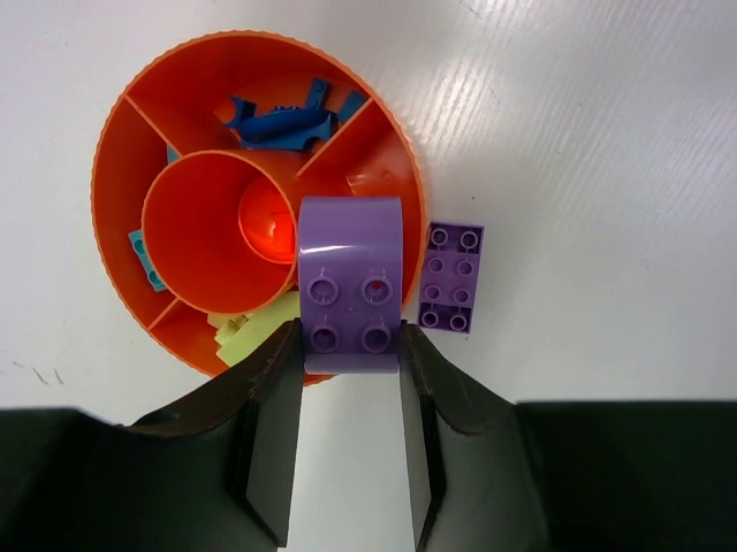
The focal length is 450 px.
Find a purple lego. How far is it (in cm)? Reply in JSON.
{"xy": [349, 261], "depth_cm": 13.3}
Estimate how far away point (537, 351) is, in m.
0.28
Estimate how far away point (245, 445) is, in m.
0.08
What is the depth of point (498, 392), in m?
0.29
